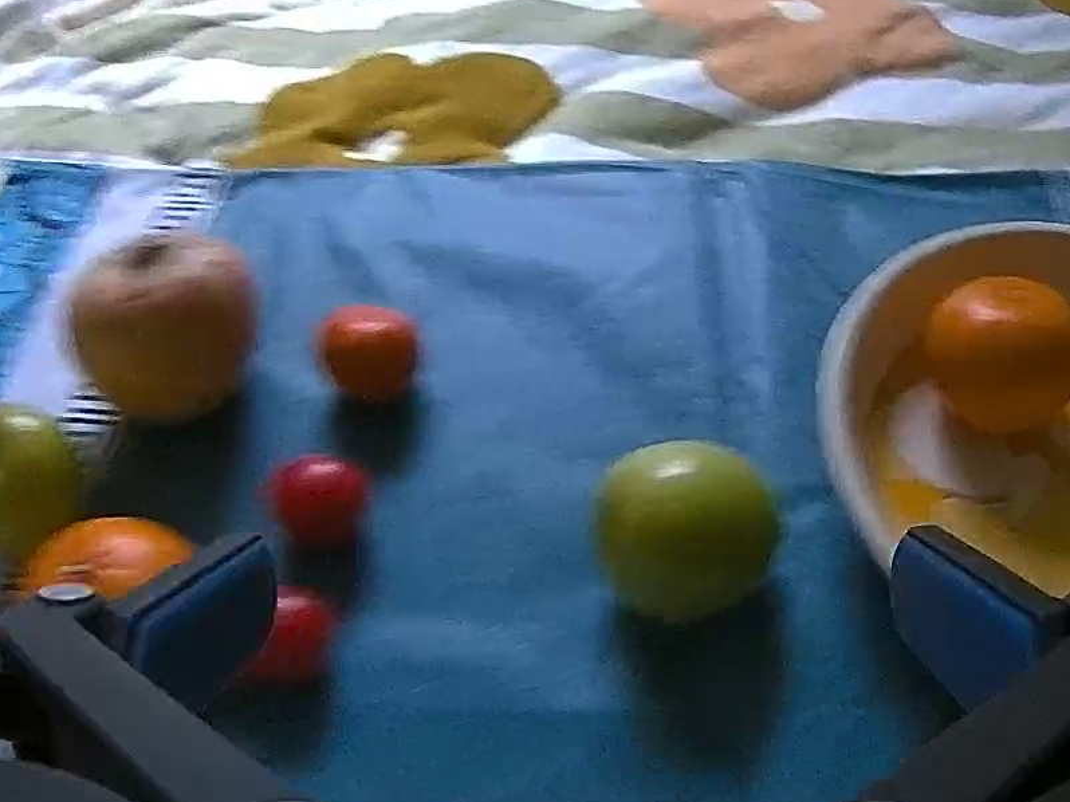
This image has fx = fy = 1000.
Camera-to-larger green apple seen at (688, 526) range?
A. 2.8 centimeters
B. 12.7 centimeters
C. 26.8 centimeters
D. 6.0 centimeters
C. 26.8 centimeters
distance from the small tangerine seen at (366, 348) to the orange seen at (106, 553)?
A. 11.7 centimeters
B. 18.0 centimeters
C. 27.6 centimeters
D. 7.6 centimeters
A. 11.7 centimeters
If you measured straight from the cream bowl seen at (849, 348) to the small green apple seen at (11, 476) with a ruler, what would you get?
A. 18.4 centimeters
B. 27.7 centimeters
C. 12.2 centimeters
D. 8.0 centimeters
B. 27.7 centimeters
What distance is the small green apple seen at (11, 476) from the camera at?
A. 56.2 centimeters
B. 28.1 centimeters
B. 28.1 centimeters
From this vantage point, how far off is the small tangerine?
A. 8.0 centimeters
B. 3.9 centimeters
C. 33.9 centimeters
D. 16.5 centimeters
C. 33.9 centimeters
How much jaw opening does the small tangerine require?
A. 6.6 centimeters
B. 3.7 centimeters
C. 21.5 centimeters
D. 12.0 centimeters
B. 3.7 centimeters
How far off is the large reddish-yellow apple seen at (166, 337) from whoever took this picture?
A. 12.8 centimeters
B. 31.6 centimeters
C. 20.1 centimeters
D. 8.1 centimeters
B. 31.6 centimeters
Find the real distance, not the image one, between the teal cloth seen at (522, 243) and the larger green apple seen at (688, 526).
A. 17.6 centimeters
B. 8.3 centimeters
A. 17.6 centimeters
